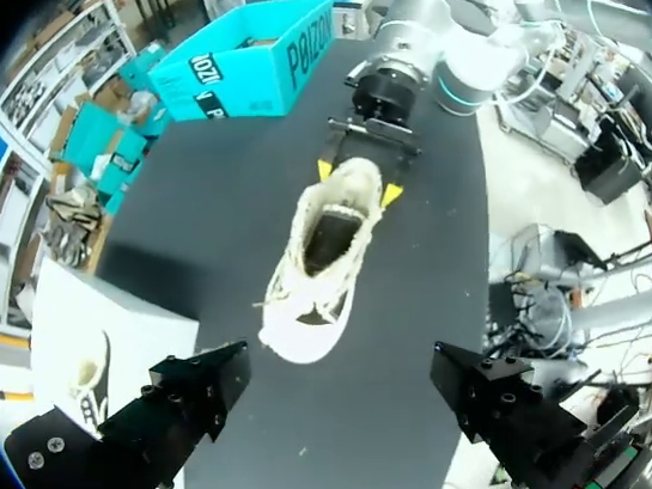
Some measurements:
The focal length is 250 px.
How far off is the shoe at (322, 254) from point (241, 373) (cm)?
approx 17.7 cm

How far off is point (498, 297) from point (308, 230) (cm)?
approx 98.9 cm

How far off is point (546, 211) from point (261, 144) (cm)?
approx 166.2 cm

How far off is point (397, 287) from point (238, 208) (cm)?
approx 25.2 cm

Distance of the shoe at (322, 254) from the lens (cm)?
25.5 cm or so.

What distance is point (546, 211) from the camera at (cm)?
The depth is 113.7 cm.

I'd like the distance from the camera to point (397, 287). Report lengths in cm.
About 31.0 cm from the camera.

